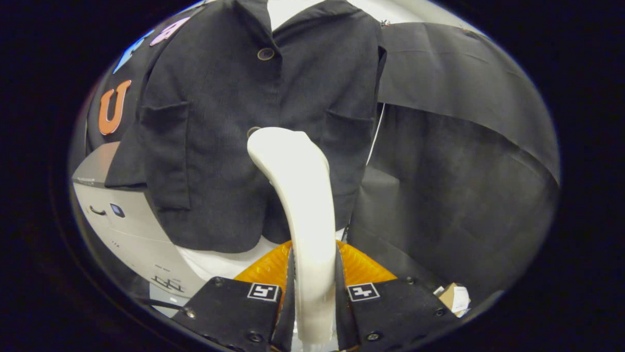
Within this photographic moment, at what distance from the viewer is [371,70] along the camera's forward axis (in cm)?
21.4

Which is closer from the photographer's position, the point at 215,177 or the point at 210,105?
the point at 210,105

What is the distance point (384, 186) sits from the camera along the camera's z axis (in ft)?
2.595

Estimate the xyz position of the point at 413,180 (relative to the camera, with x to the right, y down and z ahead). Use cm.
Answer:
(45.2, 2.4, 64.1)

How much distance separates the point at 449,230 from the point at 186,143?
2.782 feet

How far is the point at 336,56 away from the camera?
183 mm

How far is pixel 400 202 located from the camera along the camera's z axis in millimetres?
712

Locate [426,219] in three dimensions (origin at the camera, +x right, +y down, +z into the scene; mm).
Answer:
(501, 221, 580)

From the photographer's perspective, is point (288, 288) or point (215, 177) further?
point (215, 177)

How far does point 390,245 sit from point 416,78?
947mm

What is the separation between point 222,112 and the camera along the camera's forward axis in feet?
0.563

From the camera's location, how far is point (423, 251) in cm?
57.3

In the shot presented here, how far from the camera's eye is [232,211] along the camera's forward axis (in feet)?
0.718

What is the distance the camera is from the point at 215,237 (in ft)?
0.698

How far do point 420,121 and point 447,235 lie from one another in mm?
572

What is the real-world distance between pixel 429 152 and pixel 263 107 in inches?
25.89

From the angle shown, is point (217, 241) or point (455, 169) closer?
point (217, 241)

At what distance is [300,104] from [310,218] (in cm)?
16.8

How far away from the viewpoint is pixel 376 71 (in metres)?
0.222

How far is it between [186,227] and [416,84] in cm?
87.6

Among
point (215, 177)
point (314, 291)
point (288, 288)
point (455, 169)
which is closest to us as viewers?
point (288, 288)

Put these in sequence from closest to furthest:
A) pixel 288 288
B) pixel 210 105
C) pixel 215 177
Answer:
1. pixel 288 288
2. pixel 210 105
3. pixel 215 177

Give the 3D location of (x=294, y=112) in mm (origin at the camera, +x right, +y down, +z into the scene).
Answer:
(-24, -95, 203)
